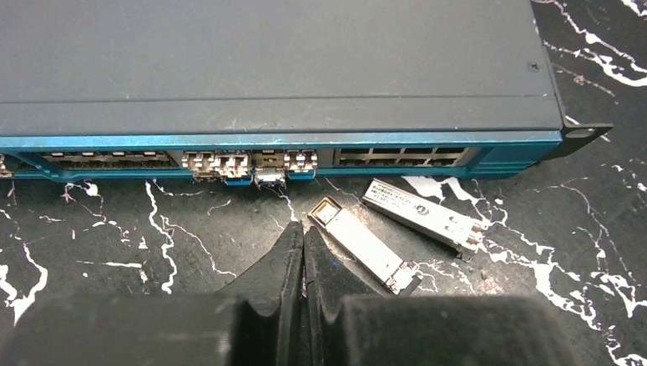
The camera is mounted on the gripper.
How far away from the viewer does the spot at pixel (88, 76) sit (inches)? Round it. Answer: About 6 in.
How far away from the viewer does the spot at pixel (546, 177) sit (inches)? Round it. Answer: About 7 in.
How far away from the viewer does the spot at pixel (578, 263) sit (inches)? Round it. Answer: About 7 in.
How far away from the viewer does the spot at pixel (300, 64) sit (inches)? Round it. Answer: About 6 in.
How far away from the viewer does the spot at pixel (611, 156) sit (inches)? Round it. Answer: About 8 in.
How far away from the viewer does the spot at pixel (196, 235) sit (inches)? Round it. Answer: About 7 in.
